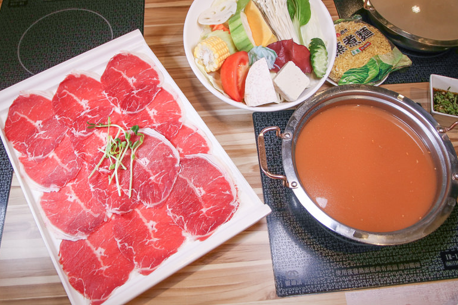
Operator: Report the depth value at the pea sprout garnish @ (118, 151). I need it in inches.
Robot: 20.8 in
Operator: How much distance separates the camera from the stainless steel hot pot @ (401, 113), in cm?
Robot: 51.3 cm
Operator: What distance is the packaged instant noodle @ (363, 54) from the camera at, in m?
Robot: 0.604 m
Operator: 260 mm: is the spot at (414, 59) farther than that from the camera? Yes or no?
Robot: yes
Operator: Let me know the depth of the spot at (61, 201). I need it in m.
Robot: 0.510 m
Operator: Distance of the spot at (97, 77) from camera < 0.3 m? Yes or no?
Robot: no
